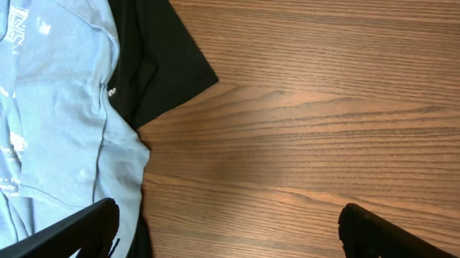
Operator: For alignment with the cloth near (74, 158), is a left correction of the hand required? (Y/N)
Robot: Y
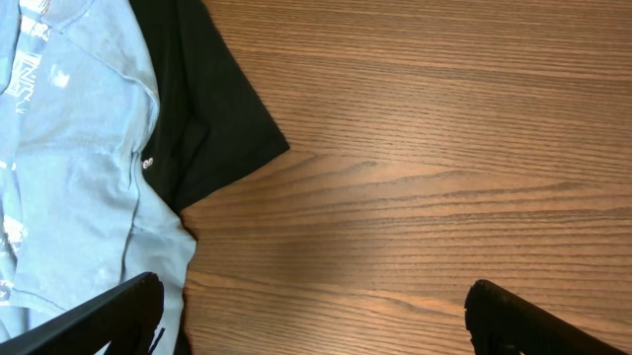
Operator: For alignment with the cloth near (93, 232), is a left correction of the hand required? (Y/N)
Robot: Y
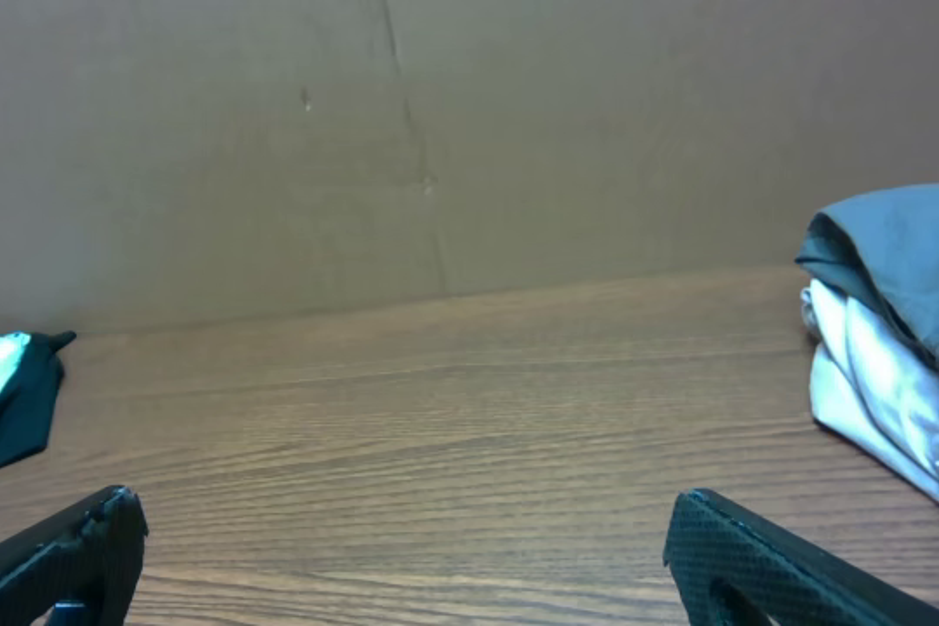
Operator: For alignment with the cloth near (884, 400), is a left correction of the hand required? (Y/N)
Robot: N
